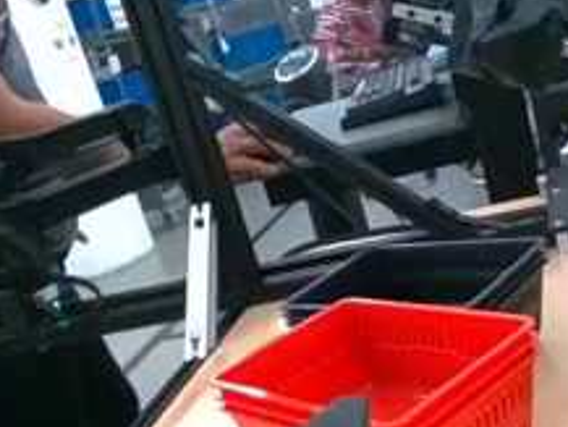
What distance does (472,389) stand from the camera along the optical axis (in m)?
0.403

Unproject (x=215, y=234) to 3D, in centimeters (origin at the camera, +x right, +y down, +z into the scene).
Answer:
(-5.7, 2.0, 77.3)

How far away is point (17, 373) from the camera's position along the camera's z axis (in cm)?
97.0

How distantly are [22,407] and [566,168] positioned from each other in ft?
2.125

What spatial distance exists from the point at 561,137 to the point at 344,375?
300mm

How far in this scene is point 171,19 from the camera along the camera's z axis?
742 mm

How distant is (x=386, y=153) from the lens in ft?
4.458

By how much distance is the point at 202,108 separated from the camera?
76.2cm

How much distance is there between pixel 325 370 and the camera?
552mm

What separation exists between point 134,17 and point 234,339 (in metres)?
0.280

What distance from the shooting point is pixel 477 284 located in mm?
636

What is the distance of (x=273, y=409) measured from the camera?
43.6 centimetres

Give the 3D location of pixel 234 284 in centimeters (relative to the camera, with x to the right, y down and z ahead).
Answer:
(-4.3, 6.7, 80.1)

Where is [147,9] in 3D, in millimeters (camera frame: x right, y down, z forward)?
(-107, -166, 732)

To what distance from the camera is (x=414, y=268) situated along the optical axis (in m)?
0.683
